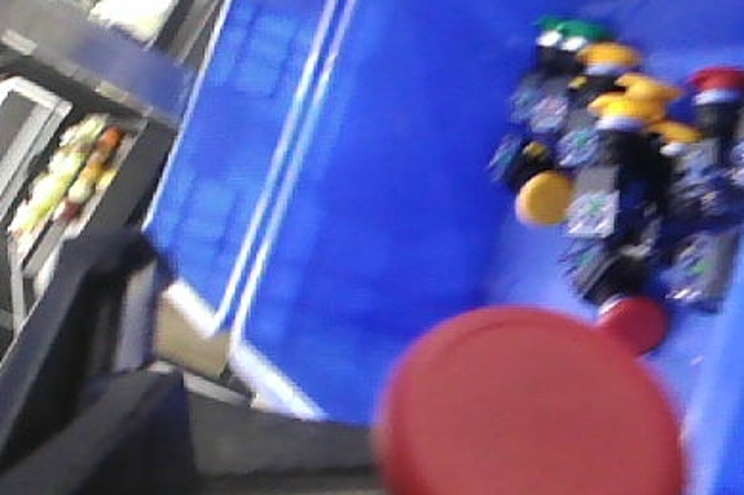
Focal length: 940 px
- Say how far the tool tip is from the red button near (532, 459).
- It measures 1.4 cm.
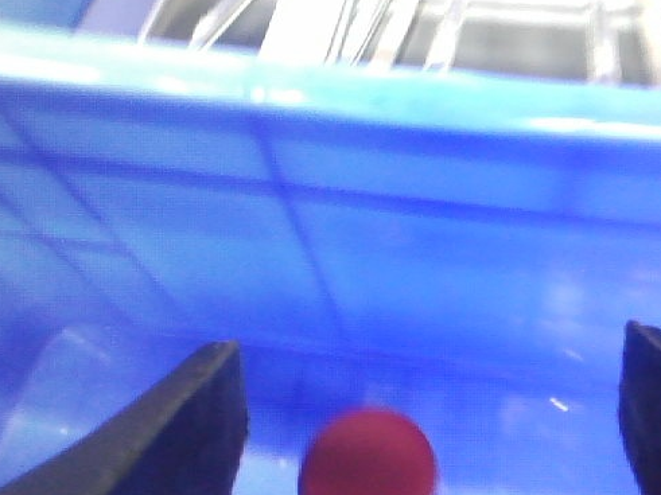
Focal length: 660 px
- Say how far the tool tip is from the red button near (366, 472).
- It measures 8.7 cm.
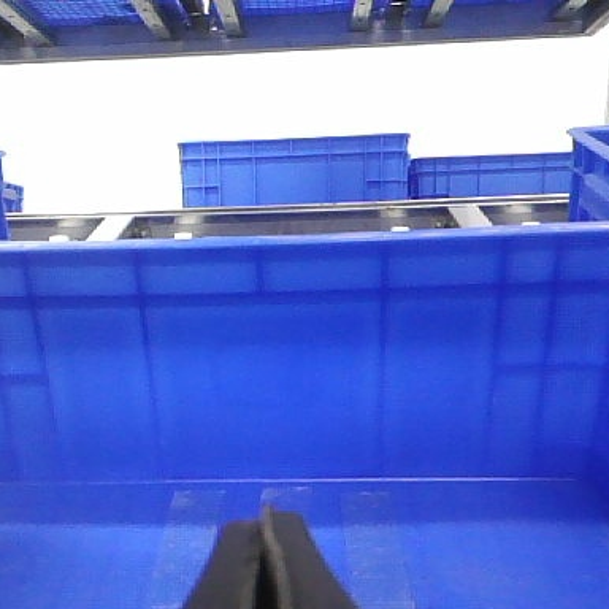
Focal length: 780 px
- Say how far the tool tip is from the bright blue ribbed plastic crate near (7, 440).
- It measures 41.1 cm.
